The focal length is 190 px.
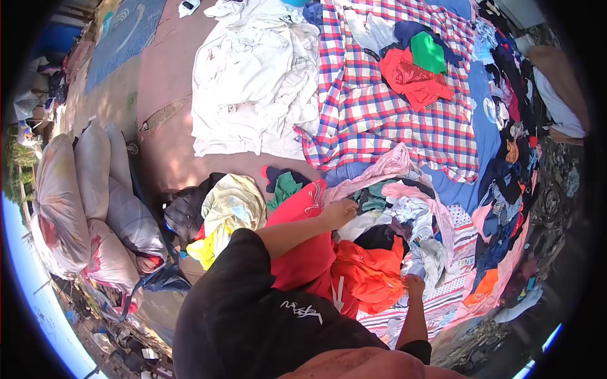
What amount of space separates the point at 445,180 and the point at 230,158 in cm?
145.0

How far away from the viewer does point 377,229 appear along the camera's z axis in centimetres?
103.3

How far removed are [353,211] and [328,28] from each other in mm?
1057

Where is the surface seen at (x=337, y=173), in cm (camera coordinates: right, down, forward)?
(22.4, -4.1, 113.8)

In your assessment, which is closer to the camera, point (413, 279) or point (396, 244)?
point (413, 279)

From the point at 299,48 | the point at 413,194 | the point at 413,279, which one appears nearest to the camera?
the point at 413,279

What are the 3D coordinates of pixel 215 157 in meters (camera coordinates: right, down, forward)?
(-0.561, -0.150, 1.206)

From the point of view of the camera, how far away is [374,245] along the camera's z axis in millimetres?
978

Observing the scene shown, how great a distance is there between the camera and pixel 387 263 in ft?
2.961

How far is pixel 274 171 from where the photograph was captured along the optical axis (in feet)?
3.766

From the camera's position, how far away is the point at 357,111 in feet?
3.392

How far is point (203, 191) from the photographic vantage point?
114.4 cm

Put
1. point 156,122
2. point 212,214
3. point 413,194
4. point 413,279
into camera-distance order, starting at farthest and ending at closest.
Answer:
point 156,122, point 212,214, point 413,194, point 413,279

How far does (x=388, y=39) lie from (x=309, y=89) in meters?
0.631

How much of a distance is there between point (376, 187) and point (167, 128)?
57.88 inches

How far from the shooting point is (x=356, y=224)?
1.037m

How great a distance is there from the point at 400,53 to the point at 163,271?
2.158m

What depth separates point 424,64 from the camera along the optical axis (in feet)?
2.711

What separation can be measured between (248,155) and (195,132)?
0.440 metres

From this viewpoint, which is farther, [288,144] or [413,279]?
[288,144]

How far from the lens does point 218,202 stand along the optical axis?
109.0 centimetres

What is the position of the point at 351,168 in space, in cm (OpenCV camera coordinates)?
(30.3, -6.7, 110.3)
